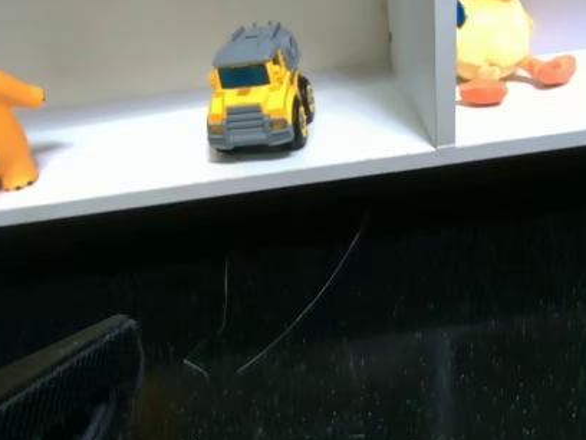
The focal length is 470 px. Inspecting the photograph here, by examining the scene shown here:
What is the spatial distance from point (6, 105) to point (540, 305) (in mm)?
371

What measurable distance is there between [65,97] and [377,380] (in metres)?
0.404

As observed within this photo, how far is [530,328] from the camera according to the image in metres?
0.271

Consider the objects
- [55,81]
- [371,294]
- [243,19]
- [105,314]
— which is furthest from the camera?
[55,81]

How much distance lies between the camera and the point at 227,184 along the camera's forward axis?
29.6 cm

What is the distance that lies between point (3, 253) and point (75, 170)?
0.173 m

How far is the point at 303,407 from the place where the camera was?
0.260 metres

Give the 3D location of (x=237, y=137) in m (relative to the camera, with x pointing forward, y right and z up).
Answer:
(0.294, -0.033, 0.052)

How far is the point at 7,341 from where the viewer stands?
0.355 metres

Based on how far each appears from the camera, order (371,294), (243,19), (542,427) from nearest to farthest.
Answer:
(542,427) < (371,294) < (243,19)

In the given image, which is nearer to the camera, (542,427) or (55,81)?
(542,427)

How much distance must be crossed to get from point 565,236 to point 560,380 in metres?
0.131

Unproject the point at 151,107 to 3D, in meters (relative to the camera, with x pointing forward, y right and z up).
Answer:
(0.433, -0.126, 0.102)

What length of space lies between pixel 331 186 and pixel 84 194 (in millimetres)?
222

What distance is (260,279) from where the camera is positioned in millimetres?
359

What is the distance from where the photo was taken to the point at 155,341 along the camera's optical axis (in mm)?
325

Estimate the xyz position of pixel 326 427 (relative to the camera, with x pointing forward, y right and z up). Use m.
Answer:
(0.247, 0.019, -0.110)

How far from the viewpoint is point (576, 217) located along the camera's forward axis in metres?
0.345

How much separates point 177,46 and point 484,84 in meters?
0.281

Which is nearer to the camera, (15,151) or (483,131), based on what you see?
(483,131)

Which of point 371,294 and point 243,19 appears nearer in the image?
point 371,294

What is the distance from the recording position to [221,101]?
0.985 ft

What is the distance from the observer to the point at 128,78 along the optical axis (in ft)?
1.515
